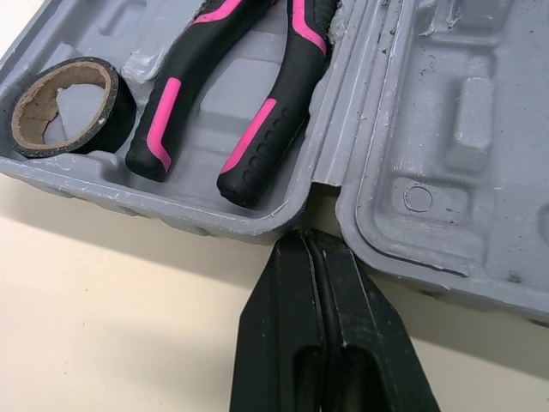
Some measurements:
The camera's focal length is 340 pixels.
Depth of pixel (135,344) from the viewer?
4.0in

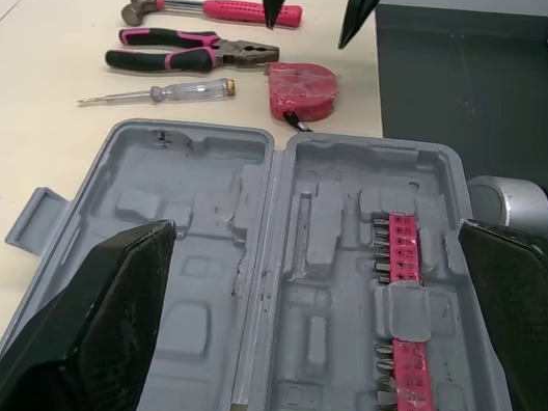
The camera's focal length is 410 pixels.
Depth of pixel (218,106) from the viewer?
13.4in

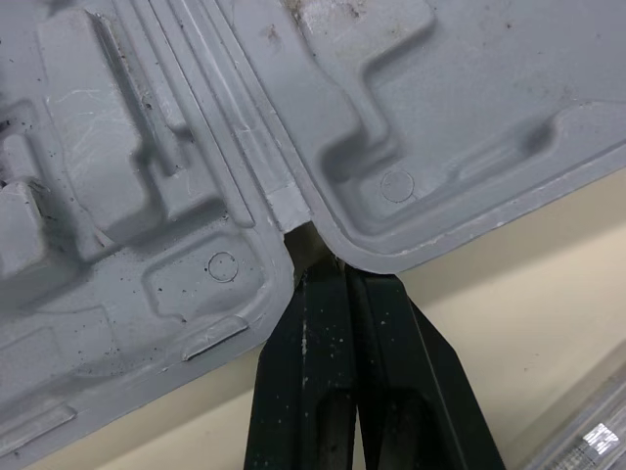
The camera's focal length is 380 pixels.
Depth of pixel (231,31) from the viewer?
3.7in

